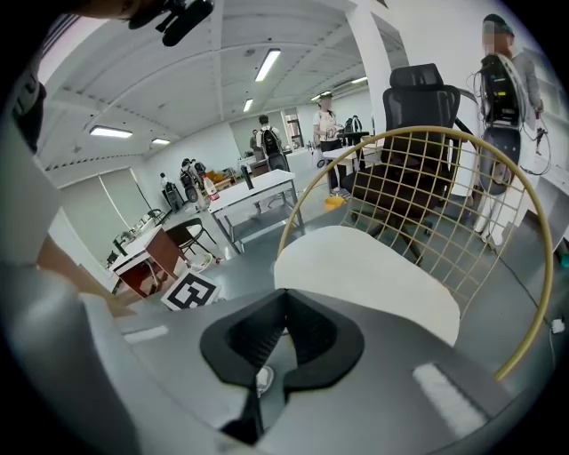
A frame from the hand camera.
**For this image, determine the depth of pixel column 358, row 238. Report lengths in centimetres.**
33.8 centimetres

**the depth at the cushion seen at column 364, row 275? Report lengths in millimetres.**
252 millimetres

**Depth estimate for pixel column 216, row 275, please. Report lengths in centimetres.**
101.3 centimetres

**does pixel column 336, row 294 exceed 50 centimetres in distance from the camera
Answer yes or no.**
no

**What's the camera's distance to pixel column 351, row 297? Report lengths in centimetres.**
22.4 centimetres

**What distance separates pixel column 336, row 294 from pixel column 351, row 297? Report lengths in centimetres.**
3.0 centimetres

